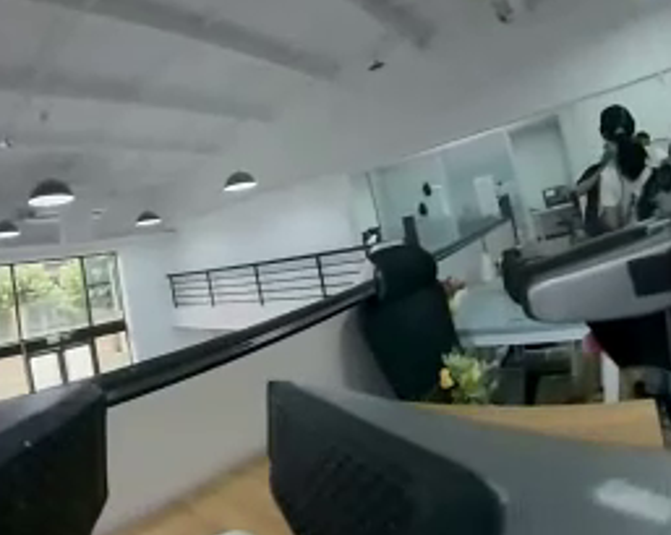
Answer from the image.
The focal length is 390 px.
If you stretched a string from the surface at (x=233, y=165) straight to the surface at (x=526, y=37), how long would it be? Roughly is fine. Approximately 5.01m
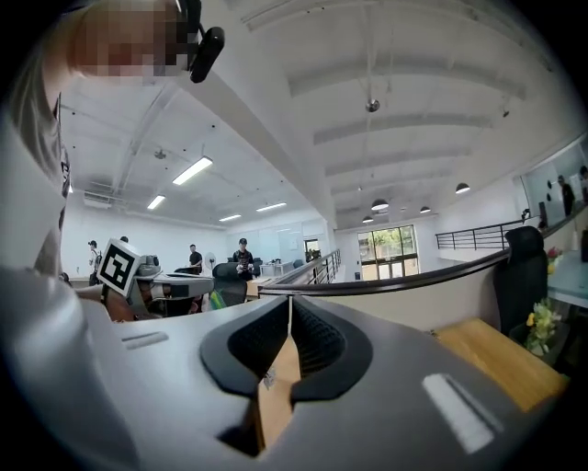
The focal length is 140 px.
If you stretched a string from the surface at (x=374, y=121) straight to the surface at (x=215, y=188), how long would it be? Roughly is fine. Approximately 5.20m
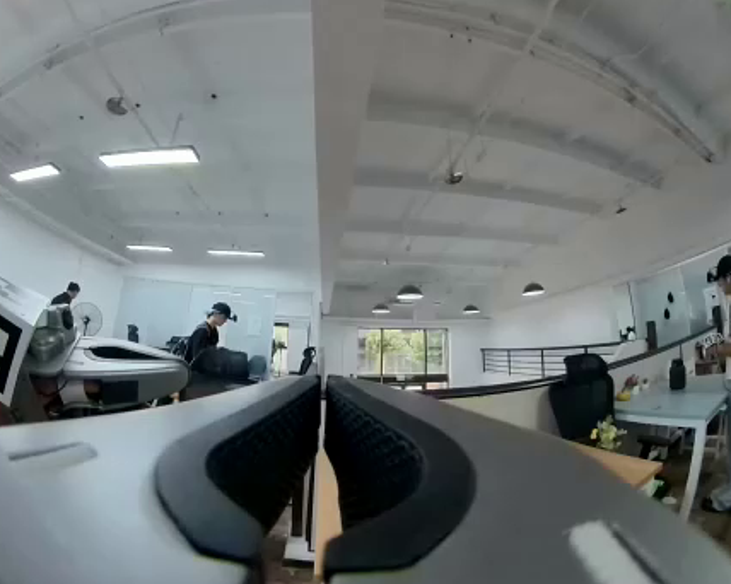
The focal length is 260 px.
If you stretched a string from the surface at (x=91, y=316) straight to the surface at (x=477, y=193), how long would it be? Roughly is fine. Approximately 8.16m
